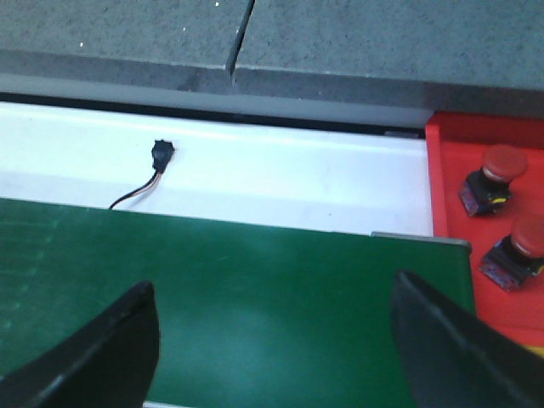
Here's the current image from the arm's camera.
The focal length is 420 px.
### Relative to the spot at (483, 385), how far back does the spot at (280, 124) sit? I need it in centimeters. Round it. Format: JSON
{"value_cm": 45}

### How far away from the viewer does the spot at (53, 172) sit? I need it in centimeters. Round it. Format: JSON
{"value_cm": 48}

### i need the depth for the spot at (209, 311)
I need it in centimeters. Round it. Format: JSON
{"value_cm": 32}

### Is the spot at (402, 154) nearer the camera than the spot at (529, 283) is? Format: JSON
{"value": false}

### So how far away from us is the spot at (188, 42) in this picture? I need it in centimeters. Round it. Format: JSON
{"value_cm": 46}

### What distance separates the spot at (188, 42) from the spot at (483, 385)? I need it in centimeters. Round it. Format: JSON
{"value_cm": 45}

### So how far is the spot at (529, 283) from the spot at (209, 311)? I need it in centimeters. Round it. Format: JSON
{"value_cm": 29}

